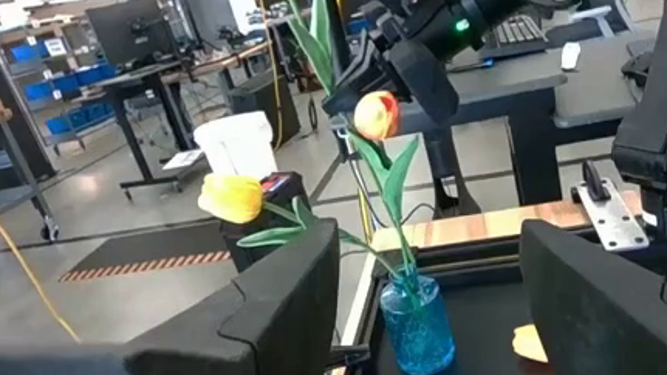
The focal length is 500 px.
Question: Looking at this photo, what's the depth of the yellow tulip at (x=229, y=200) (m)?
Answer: 0.353

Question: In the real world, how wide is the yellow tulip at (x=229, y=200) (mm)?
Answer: 43

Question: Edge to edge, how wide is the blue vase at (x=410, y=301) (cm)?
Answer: 6.3

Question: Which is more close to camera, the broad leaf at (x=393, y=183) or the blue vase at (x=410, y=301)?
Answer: broad leaf

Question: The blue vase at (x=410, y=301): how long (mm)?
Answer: 114

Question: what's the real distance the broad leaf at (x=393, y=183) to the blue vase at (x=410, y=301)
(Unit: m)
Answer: 0.147

